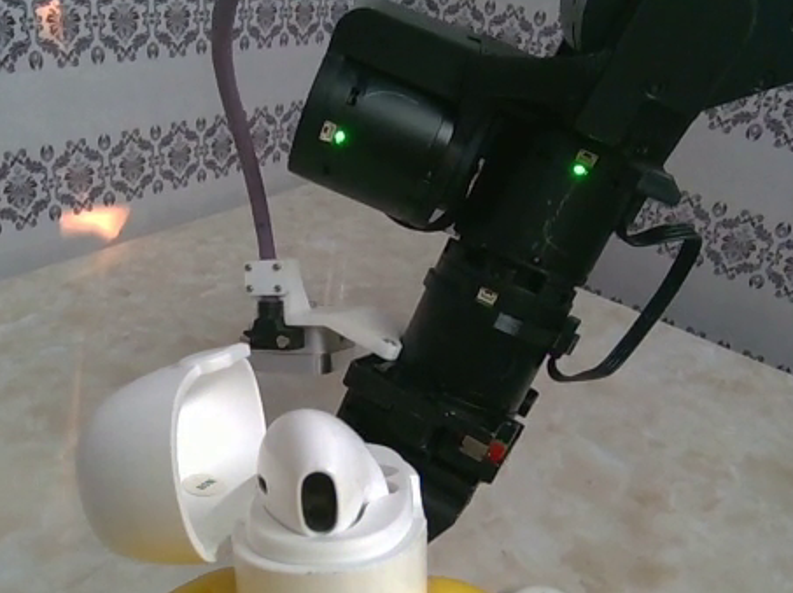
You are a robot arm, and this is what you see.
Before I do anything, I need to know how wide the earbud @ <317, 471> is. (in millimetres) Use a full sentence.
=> To grasp the earbud @ <317, 471>, the gripper must open about 14 millimetres.
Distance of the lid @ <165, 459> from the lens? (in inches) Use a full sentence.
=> From the viewpoint of this photo, the lid @ <165, 459> is 2.6 inches away.
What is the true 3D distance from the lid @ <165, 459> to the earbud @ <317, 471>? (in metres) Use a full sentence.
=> In the real scene, the lid @ <165, 459> and the earbud @ <317, 471> are separated by 0.015 metres, point to point.
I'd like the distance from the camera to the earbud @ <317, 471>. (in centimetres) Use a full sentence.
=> Looking through the camera, the earbud @ <317, 471> is about 6.9 centimetres away.
